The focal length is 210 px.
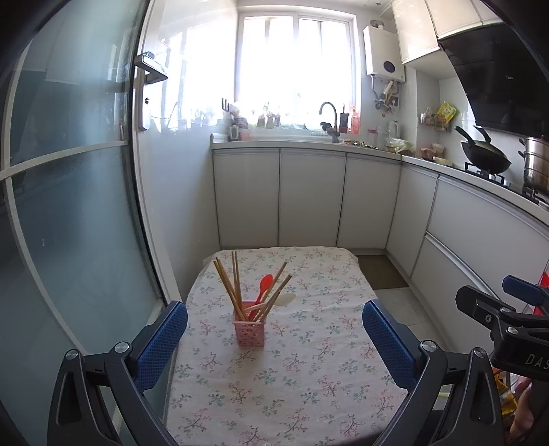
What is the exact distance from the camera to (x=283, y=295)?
0.667 metres

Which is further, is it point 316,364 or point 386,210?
point 386,210

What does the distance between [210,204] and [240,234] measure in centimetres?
30.8

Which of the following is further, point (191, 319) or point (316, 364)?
point (191, 319)

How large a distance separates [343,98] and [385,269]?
1514 mm

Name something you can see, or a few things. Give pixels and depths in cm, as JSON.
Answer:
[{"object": "floral tablecloth", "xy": [308, 360], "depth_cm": 45.8}]

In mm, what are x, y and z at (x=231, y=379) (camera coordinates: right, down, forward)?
(-101, 316, 403)

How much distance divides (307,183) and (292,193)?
4.51 inches

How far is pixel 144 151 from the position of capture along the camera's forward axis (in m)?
0.339

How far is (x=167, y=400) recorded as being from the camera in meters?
0.322

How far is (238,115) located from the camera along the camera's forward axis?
1.514m

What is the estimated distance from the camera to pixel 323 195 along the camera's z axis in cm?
127.6

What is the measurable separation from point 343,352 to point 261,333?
22.0cm

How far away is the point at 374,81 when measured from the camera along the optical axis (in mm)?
1298

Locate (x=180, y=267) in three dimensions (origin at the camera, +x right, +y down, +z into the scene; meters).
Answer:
(-0.398, 0.112, 0.818)

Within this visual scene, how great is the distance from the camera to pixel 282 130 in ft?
5.268

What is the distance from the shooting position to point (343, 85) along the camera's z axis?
4.842 feet

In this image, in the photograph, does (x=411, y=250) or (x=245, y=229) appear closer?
(x=411, y=250)
